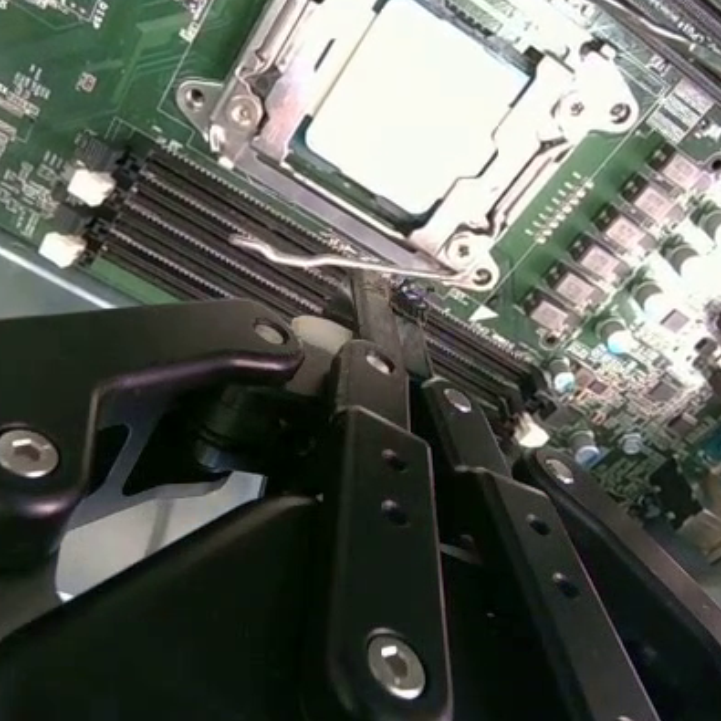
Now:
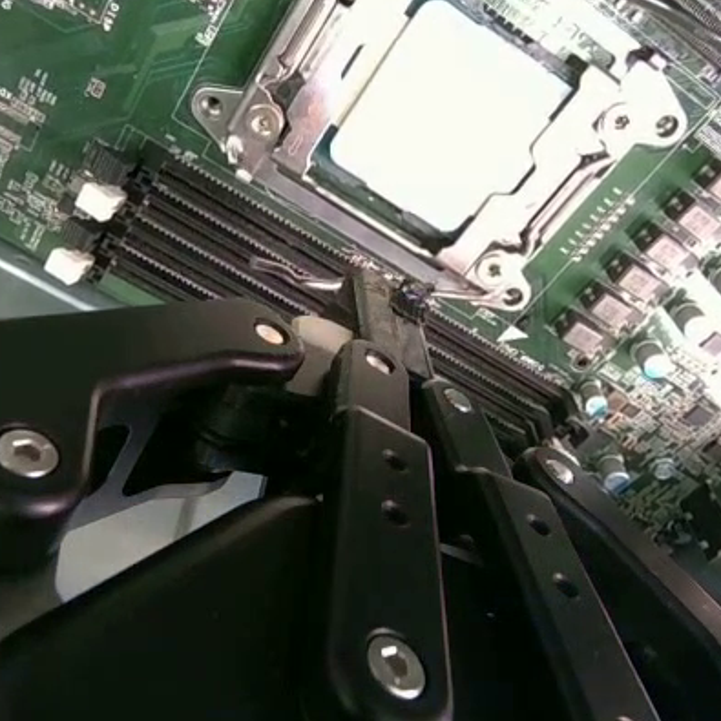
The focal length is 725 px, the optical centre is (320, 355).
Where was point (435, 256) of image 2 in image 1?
[407, 238]
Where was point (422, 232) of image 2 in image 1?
[395, 216]
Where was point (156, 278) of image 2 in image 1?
[144, 262]
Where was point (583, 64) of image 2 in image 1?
[539, 55]
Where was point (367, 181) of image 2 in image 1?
[341, 168]
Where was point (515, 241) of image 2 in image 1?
[482, 224]
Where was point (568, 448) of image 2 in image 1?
[538, 422]
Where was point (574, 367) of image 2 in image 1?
[542, 345]
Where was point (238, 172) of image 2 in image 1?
[220, 160]
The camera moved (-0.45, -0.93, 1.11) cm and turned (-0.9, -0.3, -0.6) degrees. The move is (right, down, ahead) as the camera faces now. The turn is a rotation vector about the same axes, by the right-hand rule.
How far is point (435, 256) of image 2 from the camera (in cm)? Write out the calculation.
Match in image 1: (407, 238)
Lens distortion: small
With the camera's turn undone = (407, 238) rotated by (0.9, 0.3, 0.6) degrees = (412, 227)
Parallax in y = 227 - 256 = -29 px
Pixels from centre = 227 - 355 = -128 px
Depth = (focal length * move down - pixels from centre * move ahead) / parallax = (725 * (-0.93) - (-128) * 1.11) / (-29) = (-674.25 - (-142.08)) / (-29) = -532.17 / (-29) = 18.4 cm
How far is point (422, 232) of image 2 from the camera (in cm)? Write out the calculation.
Match in image 1: (395, 216)
Lens distortion: small
With the camera's turn undone = (395, 216) rotated by (0.9, 0.3, 0.6) degrees = (401, 205)
Parallax in y = 205 - 232 = -27 px
Pixels from centre = 205 - 355 = -150 px
Depth = (focal length * move down - pixels from centre * move ahead) / parallax = (725 * (-0.93) - (-150) * 1.11) / (-27) = (-674.25 - (-166.5)) / (-27) = -507.75 / (-27) = 18.8 cm
